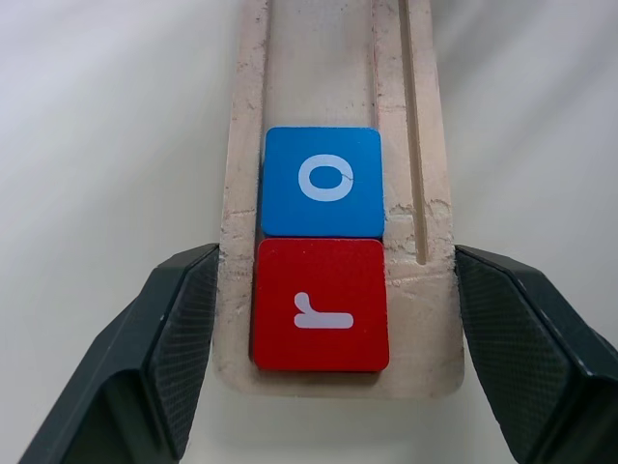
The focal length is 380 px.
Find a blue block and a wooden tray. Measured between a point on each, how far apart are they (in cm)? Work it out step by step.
Blue block: pixel (323, 190), depth ~ 10.1 cm
Wooden tray: pixel (323, 62), depth ~ 12.2 cm
Offset in the image plane ~ 4.4 cm
Depth offset = 12.2 - 10.1 = 2.1 cm
Straight-line distance = sqrt(offset in the image plane**2 + depth offset**2) = sqrt(4.4**2 + 2.1**2) = 4.9 cm
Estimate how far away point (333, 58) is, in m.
0.12
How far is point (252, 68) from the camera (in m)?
0.12
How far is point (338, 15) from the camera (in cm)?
12.5
